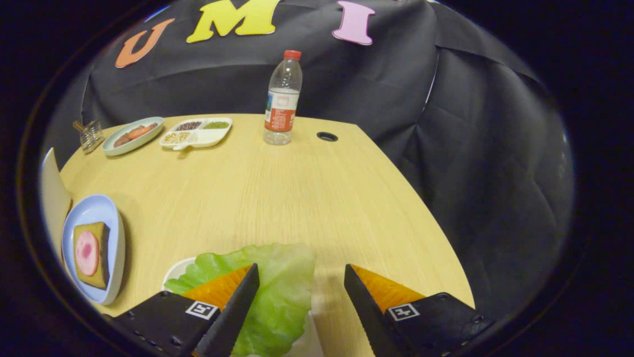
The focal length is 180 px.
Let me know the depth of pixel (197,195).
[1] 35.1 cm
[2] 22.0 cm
[2] 22.0 cm
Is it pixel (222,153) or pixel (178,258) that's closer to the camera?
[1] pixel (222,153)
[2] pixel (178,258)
[2] pixel (178,258)
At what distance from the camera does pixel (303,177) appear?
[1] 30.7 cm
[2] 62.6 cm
[1] 30.7 cm
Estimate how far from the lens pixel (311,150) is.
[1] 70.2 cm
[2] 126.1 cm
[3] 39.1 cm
[3] 39.1 cm
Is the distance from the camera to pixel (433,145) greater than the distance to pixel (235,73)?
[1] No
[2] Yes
[2] Yes
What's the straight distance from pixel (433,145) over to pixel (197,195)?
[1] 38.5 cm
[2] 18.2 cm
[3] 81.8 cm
[3] 81.8 cm
